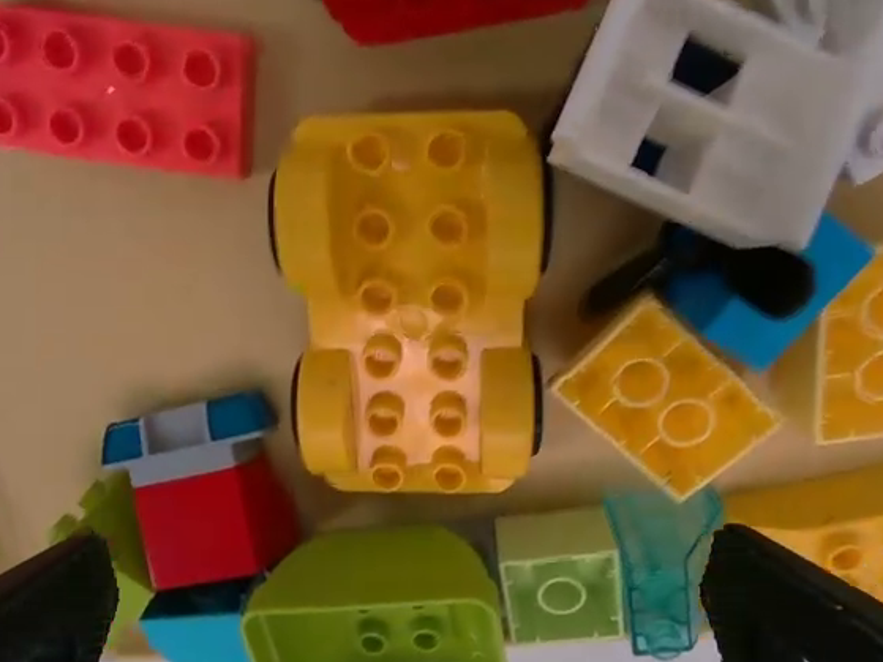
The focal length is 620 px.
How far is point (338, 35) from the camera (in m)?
0.145
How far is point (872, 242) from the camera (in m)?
0.153
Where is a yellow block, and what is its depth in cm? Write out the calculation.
Position in the image: (650, 387)
Edge pixels: (621, 451), (711, 355)
Size in pixels = √((711 − 621)² + (451 − 355)²) = 132 px
Physical size ≈ 3.2 cm
Depth = focal length × physical size ÷ size in pixels = 620 × 3.2 ÷ 132 = 15.0 cm
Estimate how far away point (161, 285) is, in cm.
17.2
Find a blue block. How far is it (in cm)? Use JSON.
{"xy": [190, 624], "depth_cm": 17.6}
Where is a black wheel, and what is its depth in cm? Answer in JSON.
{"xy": [537, 365], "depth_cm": 15.3}
